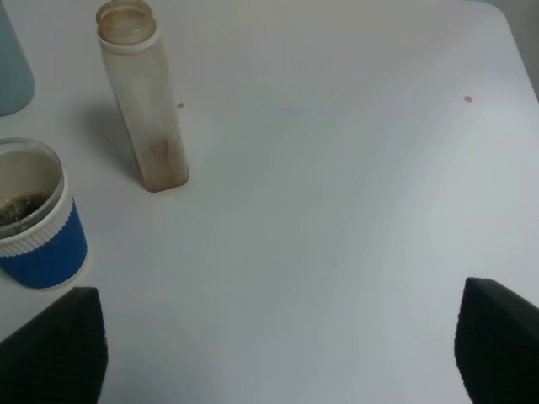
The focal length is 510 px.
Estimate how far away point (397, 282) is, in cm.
39.5
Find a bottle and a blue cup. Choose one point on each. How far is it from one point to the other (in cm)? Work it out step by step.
Bottle: pixel (141, 97), depth ≈ 36.1 cm
Blue cup: pixel (34, 220), depth ≈ 32.3 cm
Gap in the image plane ≈ 10.4 cm
Depth gap = 36.1 − 32.3 = 3.8 cm
Straight-line distance = √(gap in the image plane² + depth gap²) = √(10.4² + 3.8²) = 11.1 cm
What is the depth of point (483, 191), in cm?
45.6
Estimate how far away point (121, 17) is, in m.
0.334
